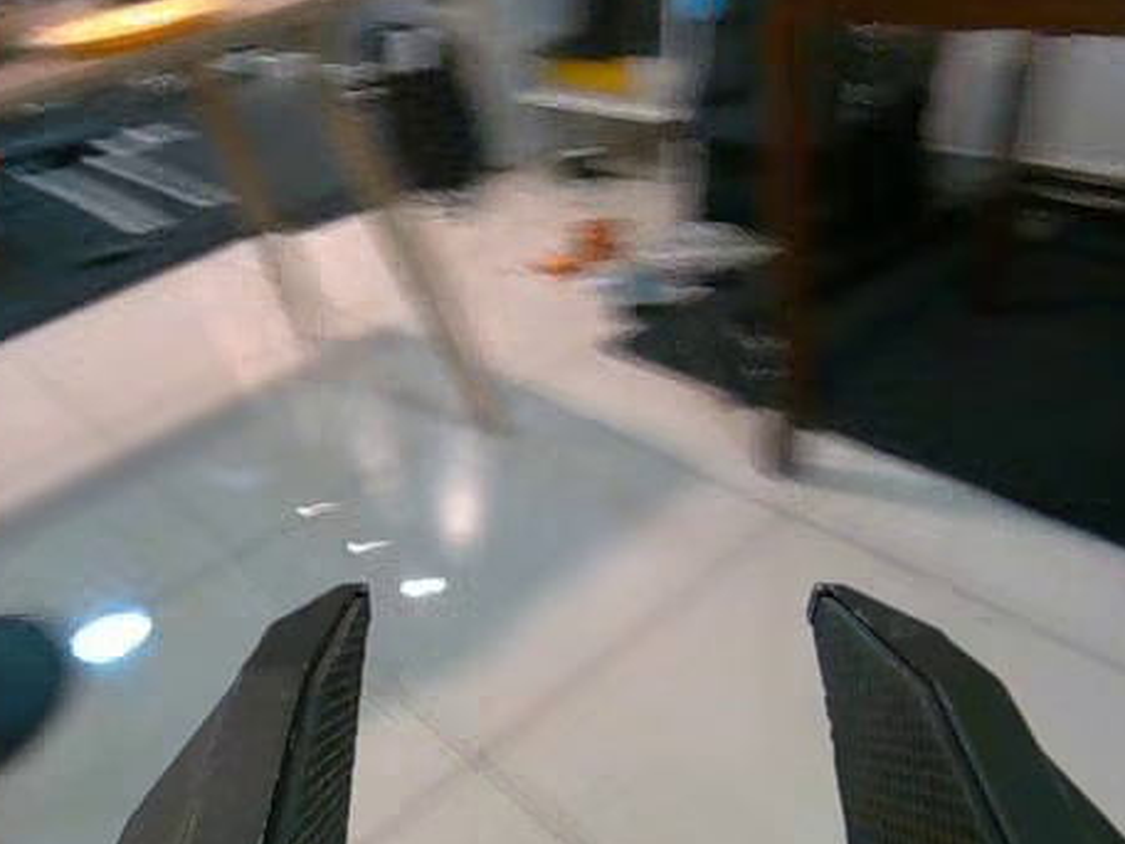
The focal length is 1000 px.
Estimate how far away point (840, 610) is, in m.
0.104
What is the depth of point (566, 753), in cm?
104.4
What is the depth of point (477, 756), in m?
1.065
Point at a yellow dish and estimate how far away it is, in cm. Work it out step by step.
Position in the image: (129, 28)
Edge pixels: (39, 46), (225, 9)
Apparent size = sqrt((225 - 39)^2 + (46 - 9)^2) = 190 px
Actual size ≈ 21.0 cm
Distance from the camera = focal length * actual size / apparent size = 1000 * 21.0 / 190 = 110.5 cm
